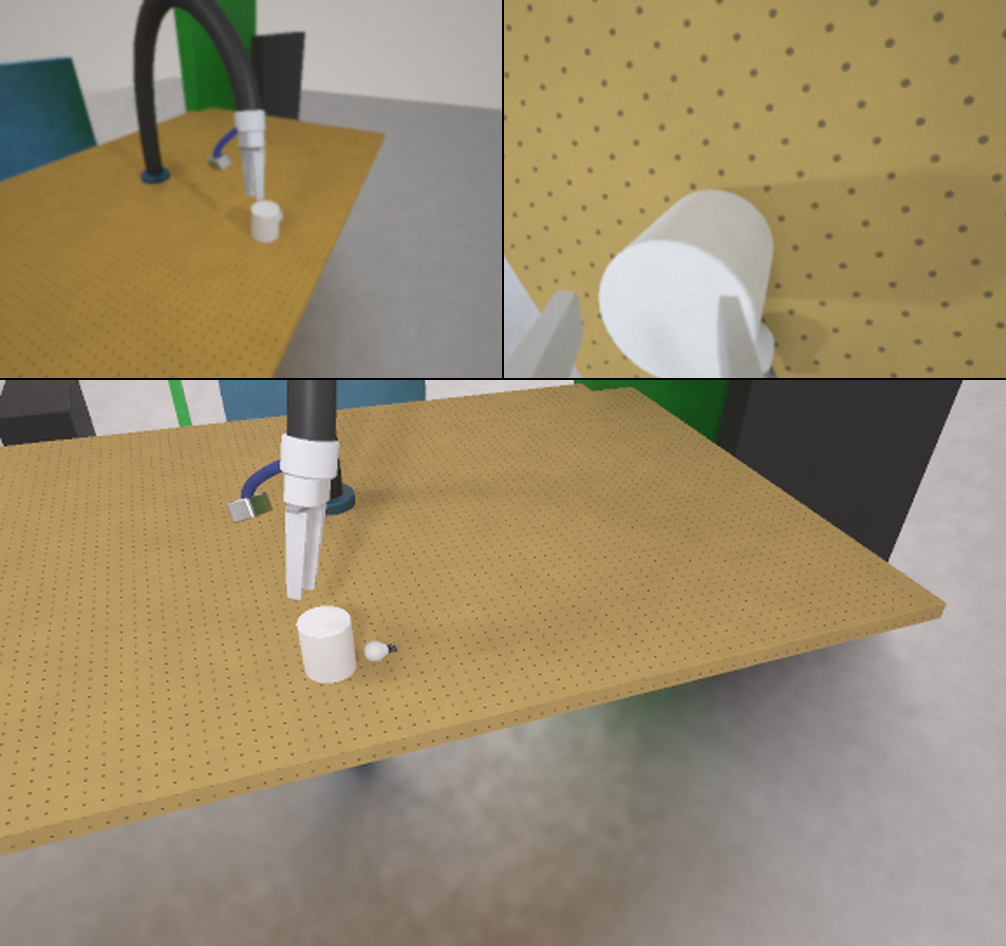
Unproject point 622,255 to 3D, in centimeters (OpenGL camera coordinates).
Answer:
(-5.0, -2.5, -12.5)

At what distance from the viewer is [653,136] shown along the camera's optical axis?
18.8 cm

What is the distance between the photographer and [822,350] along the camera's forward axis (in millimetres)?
208

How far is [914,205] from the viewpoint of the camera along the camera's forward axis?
0.18 m

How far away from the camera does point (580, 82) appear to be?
18.5cm

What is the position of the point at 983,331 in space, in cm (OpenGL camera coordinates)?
(10.7, -7.1, -19.5)

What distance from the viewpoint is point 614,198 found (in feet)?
0.65

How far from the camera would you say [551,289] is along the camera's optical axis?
22.2 cm

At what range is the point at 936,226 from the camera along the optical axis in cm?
18.5

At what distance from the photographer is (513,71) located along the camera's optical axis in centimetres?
18.7

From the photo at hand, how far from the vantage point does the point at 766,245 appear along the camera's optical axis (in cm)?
17.3
